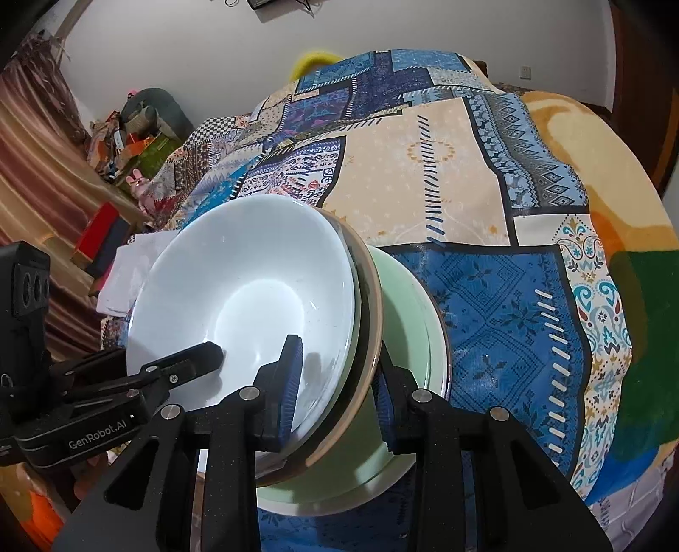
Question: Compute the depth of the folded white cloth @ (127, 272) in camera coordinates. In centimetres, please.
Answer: 61.4 centimetres.

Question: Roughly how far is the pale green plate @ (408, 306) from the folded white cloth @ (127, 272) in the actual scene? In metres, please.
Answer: 0.809 metres.

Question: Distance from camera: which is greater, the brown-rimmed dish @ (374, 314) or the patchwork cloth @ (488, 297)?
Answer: The patchwork cloth.

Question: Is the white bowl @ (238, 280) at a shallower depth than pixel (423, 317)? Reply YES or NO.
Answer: NO.

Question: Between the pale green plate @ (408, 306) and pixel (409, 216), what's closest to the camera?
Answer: The pale green plate @ (408, 306).

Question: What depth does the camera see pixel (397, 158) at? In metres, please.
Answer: 0.246 metres.

